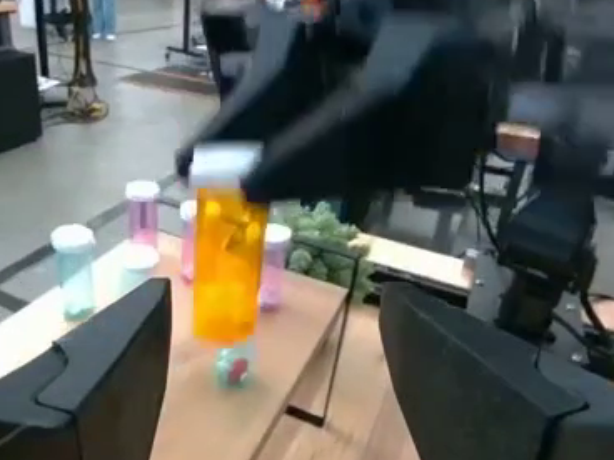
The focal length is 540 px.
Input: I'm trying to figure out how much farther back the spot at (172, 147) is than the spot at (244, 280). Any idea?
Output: 328.7 cm
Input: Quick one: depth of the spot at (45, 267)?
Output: 208.4 cm
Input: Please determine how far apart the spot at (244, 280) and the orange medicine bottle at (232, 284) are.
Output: 0.4 cm
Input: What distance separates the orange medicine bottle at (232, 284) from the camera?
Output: 16.0 cm
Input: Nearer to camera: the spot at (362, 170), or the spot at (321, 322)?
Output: the spot at (362, 170)
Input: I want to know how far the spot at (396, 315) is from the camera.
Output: 10.2 cm
